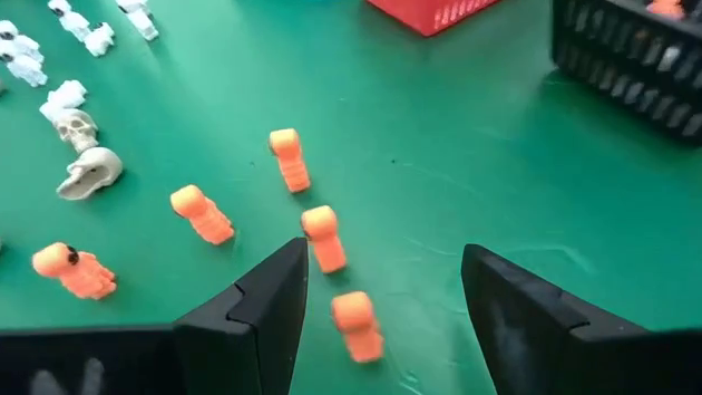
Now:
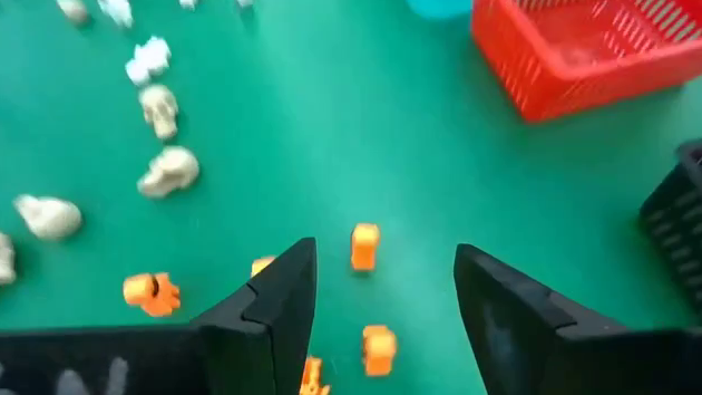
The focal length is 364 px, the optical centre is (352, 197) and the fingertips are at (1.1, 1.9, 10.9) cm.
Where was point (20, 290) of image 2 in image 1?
out of view
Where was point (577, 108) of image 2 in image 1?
[466, 10]
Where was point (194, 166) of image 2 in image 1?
[116, 161]
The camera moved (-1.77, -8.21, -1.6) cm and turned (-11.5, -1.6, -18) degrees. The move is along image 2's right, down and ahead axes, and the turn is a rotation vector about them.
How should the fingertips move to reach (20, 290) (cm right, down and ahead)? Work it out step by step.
In image 1: out of view, so can't triangulate
Estimated depth: about 19.0 cm
Right of the camera: about -17.6 cm
Down from the camera: about 4.9 cm
Offset = (right, down, depth) - fingertips = (-17.6, 4.9, 19.0) - (1.1, 1.9, 10.9) = (-18.7, 3.0, 8.1) cm
Would closing now pinch that exact spot? no
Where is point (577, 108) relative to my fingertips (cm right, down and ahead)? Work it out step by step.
In image 1: (466, 10)
Lens distortion: small
Corrected for the turn = (466, 10) rotated by (11.5, 1.6, 18) degrees = (564, -41)
Parallax in y = -41 - 108 = -149 px
Pixels from centre = -41 - 197 = -238 px
Depth = (focal length * move down - pixels from centre * move ahead) / parallax = (364 * (-8.21) - (-238) * (-1.6)) / (-149) = (-2988.44 - 380.8) / (-149) = -3369.24 / (-149) = 22.6 cm
Right of the camera = (x - centre x) * depth / focal length = (577 - 352) * 22.6 / 364 = 14.0 cm
Down from the camera = (y - centre y) * depth / focal length = (108 - 197) * 22.6 / 364 = -5.5 cm
Offset = (right, down, depth) - fingertips = (14.0, -5.5, 22.6) - (1.1, 1.9, 10.9) = (12.9, -7.4, 11.7) cm
Would closing now pinch that exact spot? no
